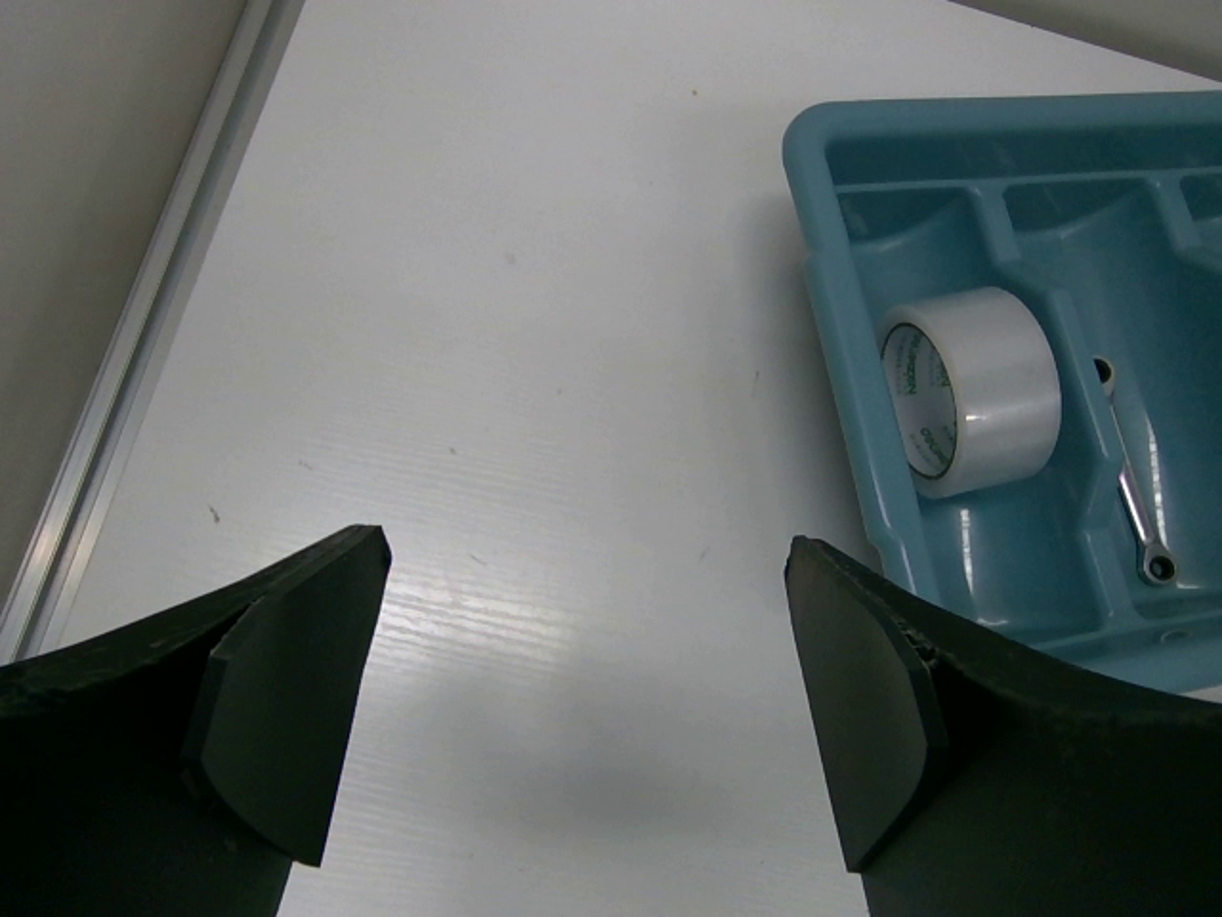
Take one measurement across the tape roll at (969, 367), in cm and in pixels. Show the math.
Real size ≈ 9.2 cm
Edge pixels: (952, 296), (998, 483)
Apparent size = √((998 - 952)² + (483 - 296)²) = 193 px
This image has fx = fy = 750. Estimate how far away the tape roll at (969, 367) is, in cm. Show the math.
Distance = focal length · real size / apparent size = 750 · 9.2 / 193 = 35.8 cm
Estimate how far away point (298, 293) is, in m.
0.39
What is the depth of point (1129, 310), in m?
0.45
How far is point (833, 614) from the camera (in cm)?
11.7
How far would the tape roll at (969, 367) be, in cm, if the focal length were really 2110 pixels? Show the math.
Distance = focal length · real size / apparent size = 2110 · 9.2 / 193 = 100.6 cm
